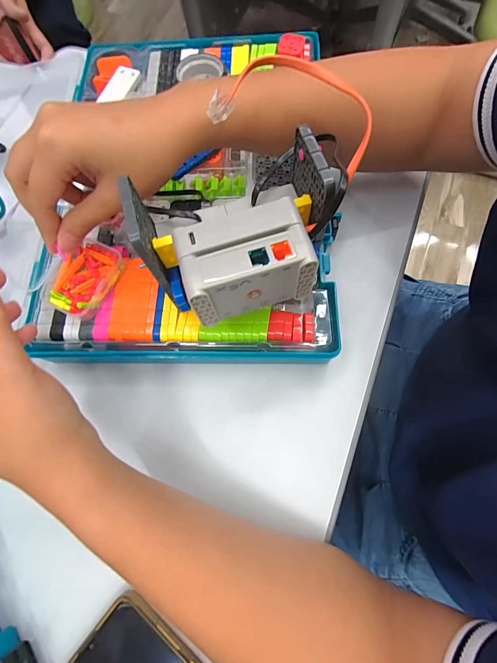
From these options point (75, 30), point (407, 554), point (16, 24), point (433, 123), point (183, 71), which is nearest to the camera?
point (433, 123)

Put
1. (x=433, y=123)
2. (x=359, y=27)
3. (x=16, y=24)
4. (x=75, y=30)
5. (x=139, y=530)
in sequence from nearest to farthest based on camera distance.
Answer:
(x=139, y=530)
(x=433, y=123)
(x=16, y=24)
(x=75, y=30)
(x=359, y=27)

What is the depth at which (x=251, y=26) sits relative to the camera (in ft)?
4.206

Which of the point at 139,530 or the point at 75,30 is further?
the point at 75,30

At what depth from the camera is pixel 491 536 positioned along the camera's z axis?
0.662 ft

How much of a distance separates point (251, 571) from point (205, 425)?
110 millimetres

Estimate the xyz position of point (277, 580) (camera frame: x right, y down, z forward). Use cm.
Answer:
(1.7, 14.7, 19.3)

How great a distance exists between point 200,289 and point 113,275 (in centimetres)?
12.9

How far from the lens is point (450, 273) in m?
0.940

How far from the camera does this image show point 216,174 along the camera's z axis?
31.3cm

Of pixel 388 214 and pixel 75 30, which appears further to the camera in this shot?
pixel 75 30

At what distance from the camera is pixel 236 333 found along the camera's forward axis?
262mm

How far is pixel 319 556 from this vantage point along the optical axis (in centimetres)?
22.0

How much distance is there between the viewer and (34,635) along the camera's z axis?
0.767 feet

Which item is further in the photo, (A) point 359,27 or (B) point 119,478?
(A) point 359,27

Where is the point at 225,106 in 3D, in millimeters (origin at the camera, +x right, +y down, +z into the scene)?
(-12, -116, 169)

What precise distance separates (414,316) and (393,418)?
0.464 feet

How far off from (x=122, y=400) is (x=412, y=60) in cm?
35.0

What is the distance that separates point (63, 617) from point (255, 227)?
310 mm

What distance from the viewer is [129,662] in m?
0.228

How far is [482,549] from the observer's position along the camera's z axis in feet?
0.659

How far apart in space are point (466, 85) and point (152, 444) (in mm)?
360

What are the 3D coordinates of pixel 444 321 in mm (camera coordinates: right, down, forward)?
(253, -12, 419)
